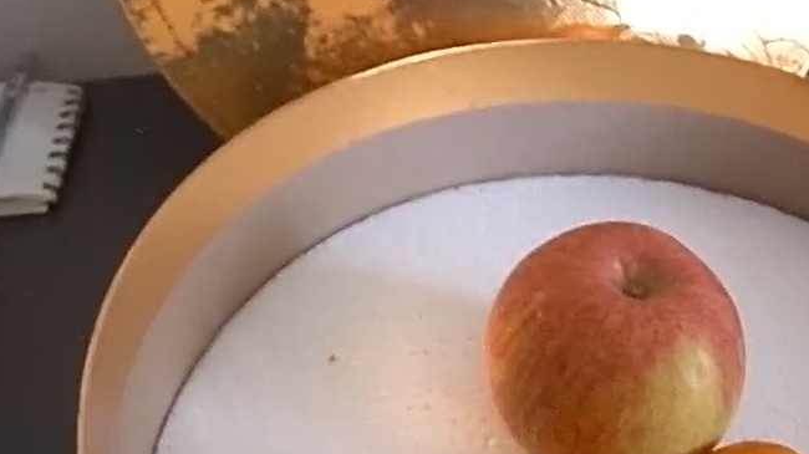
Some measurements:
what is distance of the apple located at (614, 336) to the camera about 23.3 cm
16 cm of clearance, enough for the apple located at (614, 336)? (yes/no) yes
